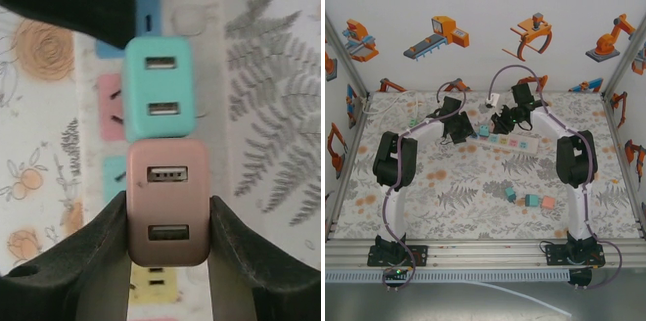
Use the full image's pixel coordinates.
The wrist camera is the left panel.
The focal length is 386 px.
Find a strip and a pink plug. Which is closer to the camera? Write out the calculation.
Strip: pixel (208, 8), depth ≈ 19.6 cm
Pink plug: pixel (167, 174), depth ≈ 11.3 cm
Comparison: 11.3 < 19.6
Closer to the camera: pink plug
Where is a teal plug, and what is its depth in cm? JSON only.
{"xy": [160, 101], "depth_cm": 14.8}
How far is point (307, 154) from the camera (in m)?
0.227
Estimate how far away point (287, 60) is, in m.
0.227
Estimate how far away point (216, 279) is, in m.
0.123
